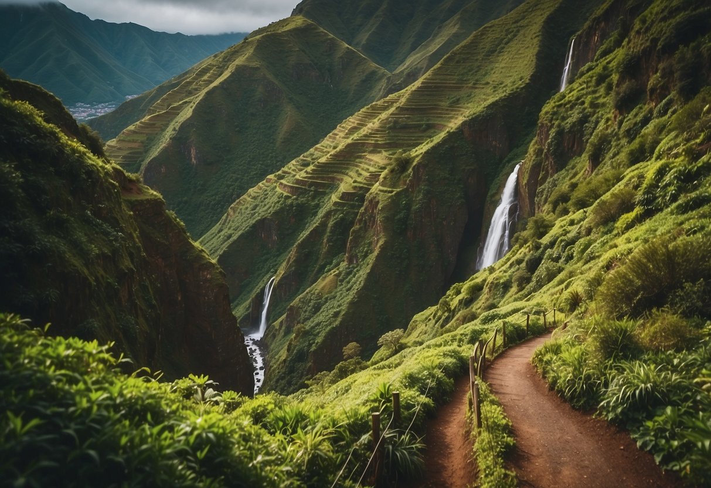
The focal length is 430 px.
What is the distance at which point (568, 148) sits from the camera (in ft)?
165

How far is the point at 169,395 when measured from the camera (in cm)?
625

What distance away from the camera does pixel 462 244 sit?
72.4m

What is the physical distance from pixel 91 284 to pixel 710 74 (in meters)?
34.2

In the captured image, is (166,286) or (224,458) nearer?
(224,458)

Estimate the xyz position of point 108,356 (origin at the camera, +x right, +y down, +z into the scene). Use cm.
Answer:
(-327, 149, 573)

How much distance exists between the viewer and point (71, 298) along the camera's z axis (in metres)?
16.4

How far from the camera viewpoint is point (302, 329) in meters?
65.3

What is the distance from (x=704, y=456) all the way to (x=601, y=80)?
54.0m

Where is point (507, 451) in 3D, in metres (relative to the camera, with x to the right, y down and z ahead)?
(3.01, 4.09, 8.55)

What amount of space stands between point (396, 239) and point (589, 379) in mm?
60072

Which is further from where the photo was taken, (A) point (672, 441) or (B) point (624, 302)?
(B) point (624, 302)

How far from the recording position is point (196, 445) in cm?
516

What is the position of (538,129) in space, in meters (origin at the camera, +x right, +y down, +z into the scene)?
(24.74, -15.50, 58.56)

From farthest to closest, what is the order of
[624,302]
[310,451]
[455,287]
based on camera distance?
1. [455,287]
2. [624,302]
3. [310,451]

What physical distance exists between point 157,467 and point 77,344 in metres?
2.26

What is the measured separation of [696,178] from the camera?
16.4m

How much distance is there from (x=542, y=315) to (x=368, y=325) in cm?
4396

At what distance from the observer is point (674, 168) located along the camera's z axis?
698 inches

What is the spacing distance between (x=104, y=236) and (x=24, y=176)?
4.85m

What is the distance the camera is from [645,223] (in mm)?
17078

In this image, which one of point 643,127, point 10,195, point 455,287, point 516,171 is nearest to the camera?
point 10,195

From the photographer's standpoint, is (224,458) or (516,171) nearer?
(224,458)
